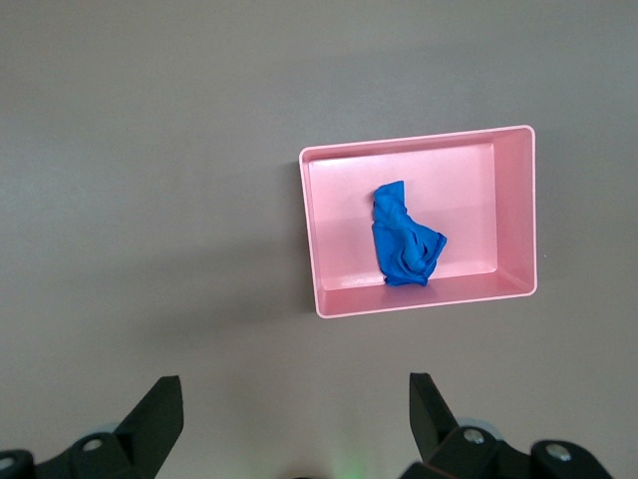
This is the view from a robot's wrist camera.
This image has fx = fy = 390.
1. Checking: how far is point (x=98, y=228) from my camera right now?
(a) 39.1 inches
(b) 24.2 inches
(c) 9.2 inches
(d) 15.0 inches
b
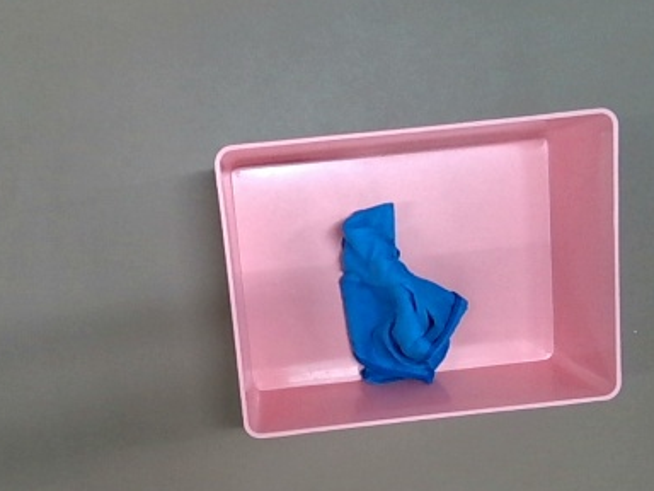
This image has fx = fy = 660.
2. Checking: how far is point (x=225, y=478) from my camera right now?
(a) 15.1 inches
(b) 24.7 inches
b
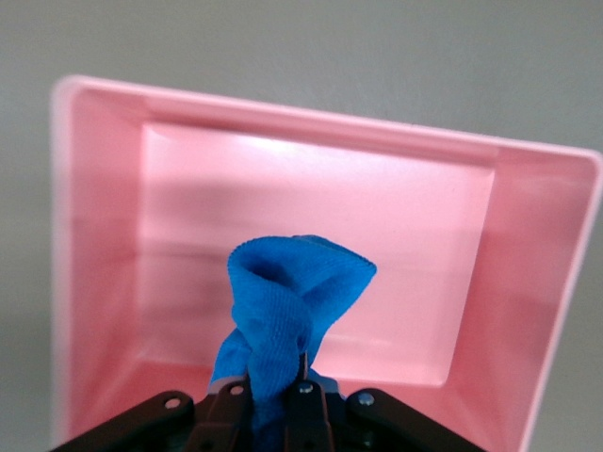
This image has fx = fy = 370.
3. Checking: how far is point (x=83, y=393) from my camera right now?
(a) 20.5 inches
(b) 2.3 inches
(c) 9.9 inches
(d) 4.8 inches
c
